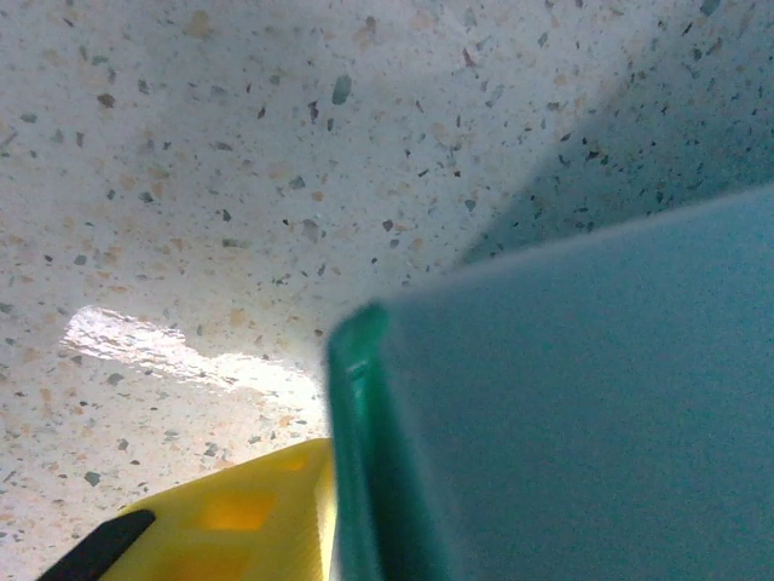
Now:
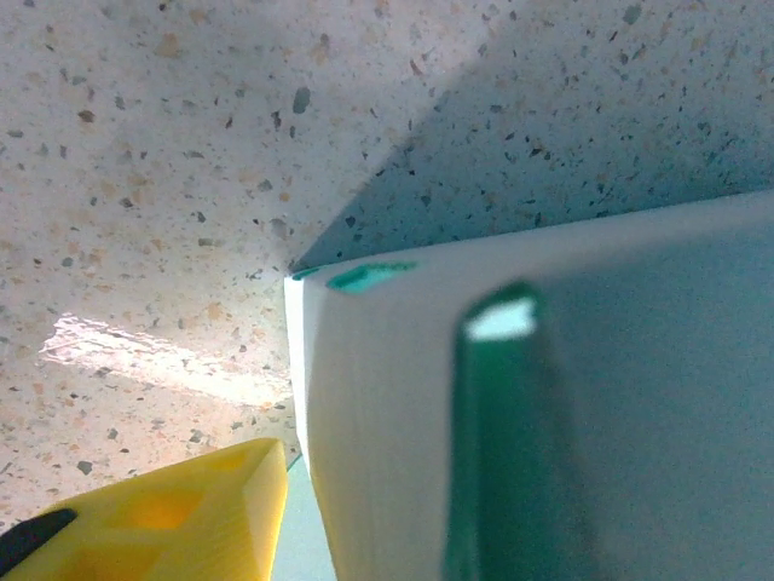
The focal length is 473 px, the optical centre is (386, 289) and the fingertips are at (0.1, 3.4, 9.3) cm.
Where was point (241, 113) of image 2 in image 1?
[275, 102]
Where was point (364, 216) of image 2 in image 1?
[403, 219]
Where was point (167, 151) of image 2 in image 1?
[192, 142]
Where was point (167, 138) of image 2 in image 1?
[193, 127]
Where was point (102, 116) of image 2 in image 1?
[123, 101]
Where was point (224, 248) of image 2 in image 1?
[250, 250]
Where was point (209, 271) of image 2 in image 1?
[233, 275]
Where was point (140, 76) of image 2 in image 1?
[167, 58]
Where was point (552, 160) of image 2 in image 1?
[609, 165]
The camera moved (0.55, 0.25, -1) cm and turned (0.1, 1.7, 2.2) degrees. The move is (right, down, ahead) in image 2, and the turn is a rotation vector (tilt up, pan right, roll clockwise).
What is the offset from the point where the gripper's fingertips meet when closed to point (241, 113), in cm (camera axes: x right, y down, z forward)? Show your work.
Match in image 1: (275, 102)
Lens distortion: small, but the point shifts too little to triangulate reliably
Depth by eye ≈ 9.8 cm
Right of the camera = (x - centre x) * depth / focal length = (241 - 386) * 9.8 / 473 = -3.0 cm
Down from the camera = (y - centre y) * depth / focal length = (113 - 289) * 9.8 / 473 = -3.6 cm
From the fingertips = (right, down, depth) - fingertips = (-3.0, -3.6, 9.8) - (0.1, 3.4, 9.3) = (-3.1, -7.0, 0.5) cm
Between the fingers? no
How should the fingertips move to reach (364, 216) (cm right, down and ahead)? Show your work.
Match in image 1: (403, 219)
Lens distortion: small
Without the rotation = (403, 219) rotated by (-0.1, -1.7, -2.2) degrees = (386, 220)
Disparity in x = 386 - 364 = 22 px
Pixels from centre = 386 - 386 = 0 px
Depth = (focal length * move right - pixels from centre * move ahead) / disparity = (473 * 0.55 - 0 * (-1)) / 22 = (260.15 - 0) / 22 = 260.15 / 22 = 11.8 cm
Right of the camera = (x - centre x) * depth / focal length = (364 - 386) * 11.8 / 473 = -0.5 cm
Down from the camera = (y - centre y) * depth / focal length = (216 - 289) * 11.8 / 473 = -1.8 cm
From the fingertips = (right, down, depth) - fingertips = (-0.5, -1.8, 11.8) - (0.1, 3.4, 9.3) = (-0.6, -5.2, 2.5) cm
Between the fingers? no
